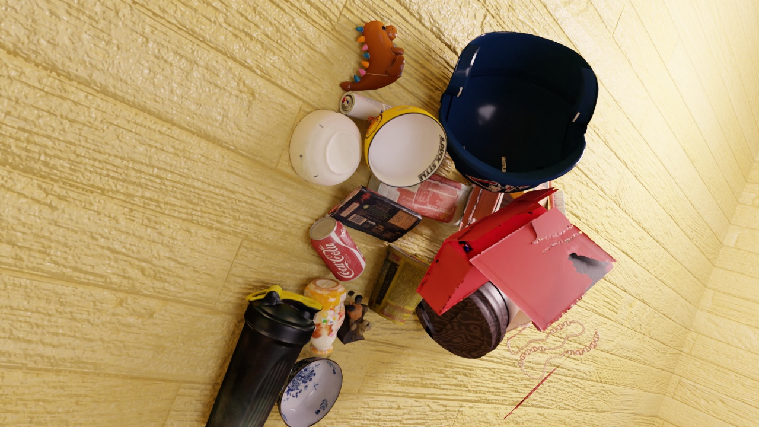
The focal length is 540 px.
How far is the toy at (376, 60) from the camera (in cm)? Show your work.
Edges: (372, 20), (372, 90)
True span ≈ 9.7 cm
Apparent span = 90 − 20 = 70 px
Depth = focal length × true span / apparent span = 540 × 9.7 / 70 = 74.8 cm
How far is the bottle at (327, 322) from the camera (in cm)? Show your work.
Edges: (327, 278), (320, 356)
True span ≈ 11.7 cm
Apparent span = √((327 − 320)² + (356 − 278)²) = 78 px
Depth = focal length × true span / apparent span = 540 × 11.7 / 78 = 81.0 cm
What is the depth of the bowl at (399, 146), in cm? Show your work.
Edges: (363, 146), (446, 146)
True span ≈ 11.9 cm
Apparent span = 446 − 363 = 83 px
Depth = focal length × true span / apparent span = 540 × 11.9 / 83 = 77.4 cm
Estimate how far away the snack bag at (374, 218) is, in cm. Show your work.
Edges: (328, 214), (421, 220)
True span ≈ 14.3 cm
Apparent span = √((421 − 328)² + (220 − 214)²) = 93 px
Depth = focal length × true span / apparent span = 540 × 14.3 / 93 = 83.0 cm
